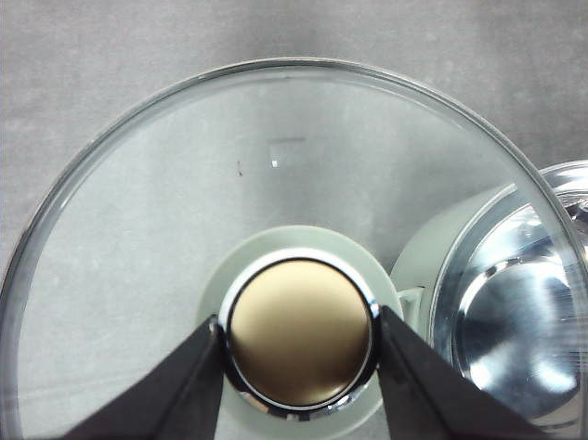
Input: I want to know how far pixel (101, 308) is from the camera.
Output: It's 38.3 centimetres away.
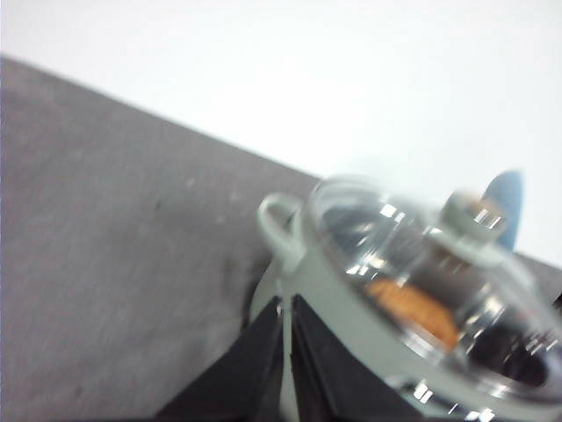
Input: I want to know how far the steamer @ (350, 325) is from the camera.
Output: It's 24.8 centimetres away.
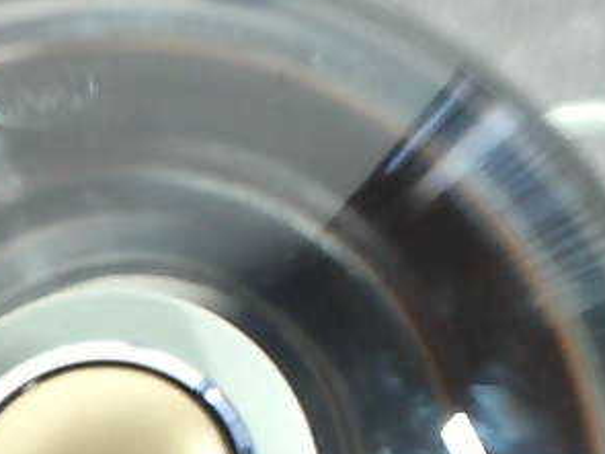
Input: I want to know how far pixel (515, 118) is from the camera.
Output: It's 21.5 centimetres away.
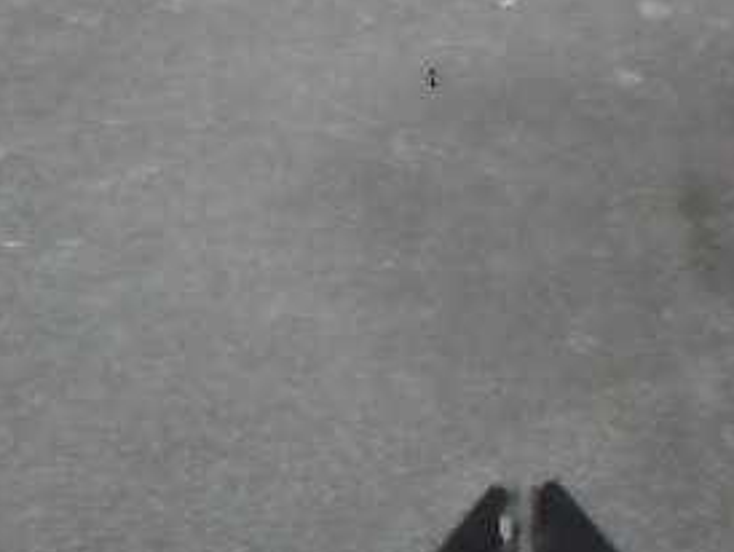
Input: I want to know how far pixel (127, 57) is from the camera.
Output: It's 47.8 centimetres away.
